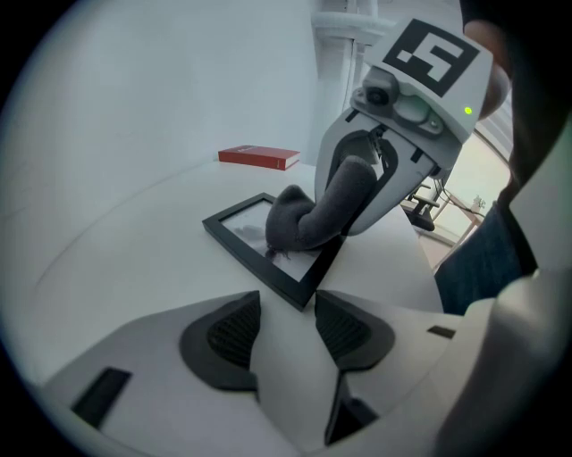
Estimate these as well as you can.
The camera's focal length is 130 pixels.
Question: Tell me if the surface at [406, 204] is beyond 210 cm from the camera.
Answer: No

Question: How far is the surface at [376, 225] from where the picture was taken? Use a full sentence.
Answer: The estimated depth of the surface at [376, 225] from the camera is 21.2 cm.

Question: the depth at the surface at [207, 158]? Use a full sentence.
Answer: In this image, the depth of the surface at [207, 158] is roughly 39.6 cm.

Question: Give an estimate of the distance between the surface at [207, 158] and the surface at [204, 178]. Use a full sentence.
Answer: Measured in 3D, the distance from the surface at [207, 158] to the surface at [204, 178] is 16.1 cm.

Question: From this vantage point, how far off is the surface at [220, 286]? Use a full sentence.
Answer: The surface at [220, 286] lies at roughly 11.2 cm from the camera.

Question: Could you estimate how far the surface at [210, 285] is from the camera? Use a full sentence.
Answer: Along the camera's viewing axis, the surface at [210, 285] is 11.1 cm out.

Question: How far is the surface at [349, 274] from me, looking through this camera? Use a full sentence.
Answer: By my estimate, the surface at [349, 274] is 13.5 cm from the camera.

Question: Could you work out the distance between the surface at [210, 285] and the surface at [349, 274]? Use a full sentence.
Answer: The vector from the surface at [210, 285] to the surface at [349, 274] has a length of 14.1 cm.

